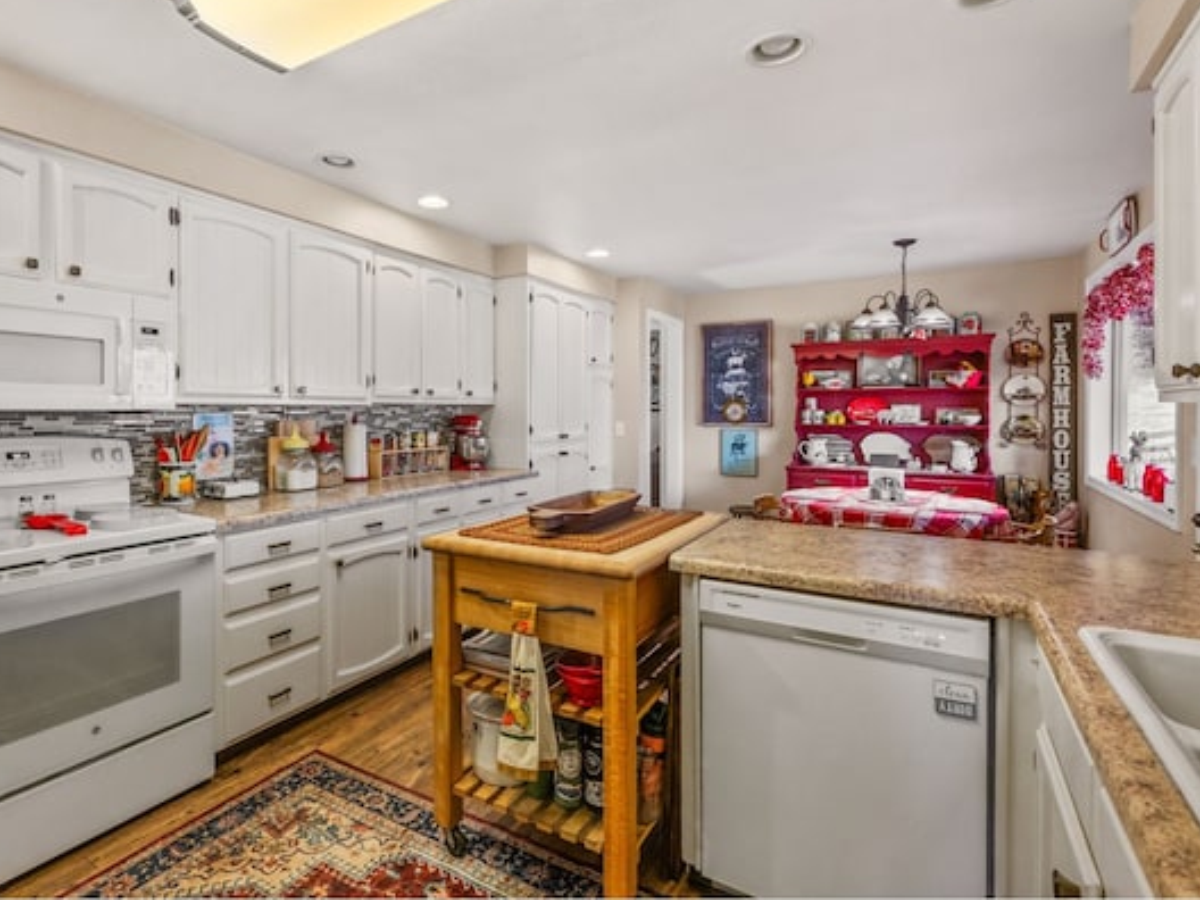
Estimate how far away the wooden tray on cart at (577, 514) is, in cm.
195.8
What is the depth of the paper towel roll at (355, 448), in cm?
351.7
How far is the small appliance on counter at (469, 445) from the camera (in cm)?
422.3
